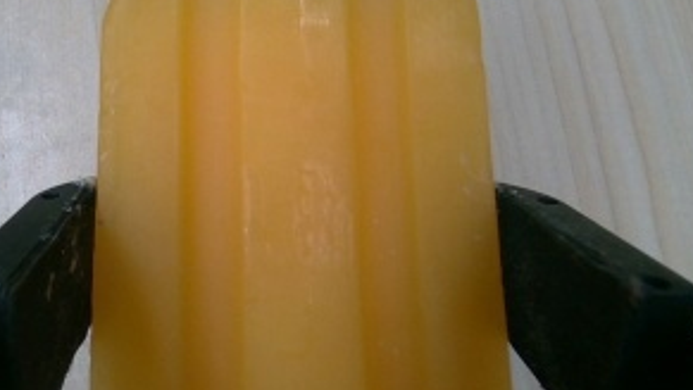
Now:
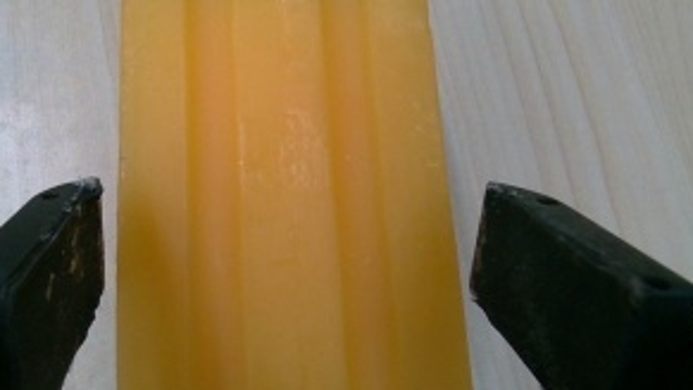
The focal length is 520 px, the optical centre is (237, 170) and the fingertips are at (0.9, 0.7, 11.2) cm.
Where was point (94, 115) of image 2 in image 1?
[83, 125]
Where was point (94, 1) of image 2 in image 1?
out of view
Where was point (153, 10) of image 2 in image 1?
[141, 33]
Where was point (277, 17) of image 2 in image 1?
[294, 45]
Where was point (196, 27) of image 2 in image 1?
[194, 54]
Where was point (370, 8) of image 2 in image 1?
[408, 34]
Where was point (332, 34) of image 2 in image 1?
[361, 66]
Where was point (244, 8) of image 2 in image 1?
[253, 32]
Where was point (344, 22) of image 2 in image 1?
[376, 52]
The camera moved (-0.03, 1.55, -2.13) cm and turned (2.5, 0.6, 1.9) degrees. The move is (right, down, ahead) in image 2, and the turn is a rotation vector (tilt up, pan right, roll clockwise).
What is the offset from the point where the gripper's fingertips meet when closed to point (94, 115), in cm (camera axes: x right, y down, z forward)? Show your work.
Same point in image 1: (83, 125)
Lens distortion: small
Without the rotation = (83, 125) rotated by (-2.5, -0.6, -1.9) degrees = (76, 153)
Shift in y = 153 - 115 = 38 px
Pixels from centre = 153 - 170 = -17 px
Depth = (focal length * move down - pixels from centre * move ahead) / shift = (520 * 1.55 - (-17) * (-2.13)) / 38 = (806 - 36.21) / 38 = 769.79 / 38 = 20.3 cm
Right of the camera = (x - centre x) * depth / focal length = (94 - 237) * 20.3 / 520 = -5.6 cm
Down from the camera = (y - centre y) * depth / focal length = (115 - 170) * 20.3 / 520 = -2.1 cm
Offset = (right, down, depth) - fingertips = (-5.6, -2.1, 20.3) - (0.9, 0.7, 11.2) = (-6.5, -2.8, 9.1) cm
Between the fingers? no
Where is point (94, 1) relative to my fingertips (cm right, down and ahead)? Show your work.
Same point in image 1: out of view, so can't triangulate
Depth by eye ~ 21.1 cm
Right of the camera = (x - centre x) * depth / focal length = (94 - 237) * 21.1 / 520 = -5.8 cm
Down from the camera = (y - centre y) * depth / focal length = (1 - 170) * 21.1 / 520 = -6.9 cm
Offset = (right, down, depth) - fingertips = (-5.8, -6.9, 21.1) - (0.9, 0.7, 11.2) = (-6.7, -7.6, 9.9) cm
Between the fingers? no
